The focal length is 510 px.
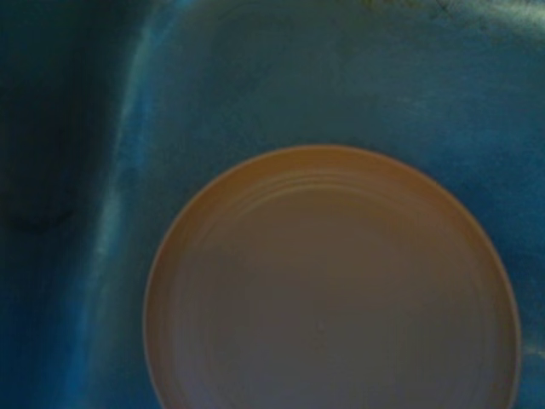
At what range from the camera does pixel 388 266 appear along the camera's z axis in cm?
26.0

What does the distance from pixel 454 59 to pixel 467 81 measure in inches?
0.52

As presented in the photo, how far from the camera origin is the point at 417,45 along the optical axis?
268mm

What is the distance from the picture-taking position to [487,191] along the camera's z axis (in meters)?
0.26

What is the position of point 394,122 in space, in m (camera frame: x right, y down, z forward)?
(0.061, -0.045, 0.271)

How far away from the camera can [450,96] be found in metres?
0.27

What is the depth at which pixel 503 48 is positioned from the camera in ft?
0.85

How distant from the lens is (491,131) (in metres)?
0.26

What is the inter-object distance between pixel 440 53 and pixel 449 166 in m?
0.06

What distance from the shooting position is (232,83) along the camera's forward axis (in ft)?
0.96

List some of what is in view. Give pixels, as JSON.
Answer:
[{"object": "round plate", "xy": [332, 282]}]

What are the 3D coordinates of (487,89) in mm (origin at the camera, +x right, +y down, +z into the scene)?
(105, -60, 261)

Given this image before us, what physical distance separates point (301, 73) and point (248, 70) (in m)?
0.03

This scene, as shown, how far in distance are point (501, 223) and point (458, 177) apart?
3.1cm

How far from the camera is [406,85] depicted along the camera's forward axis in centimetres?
27.0
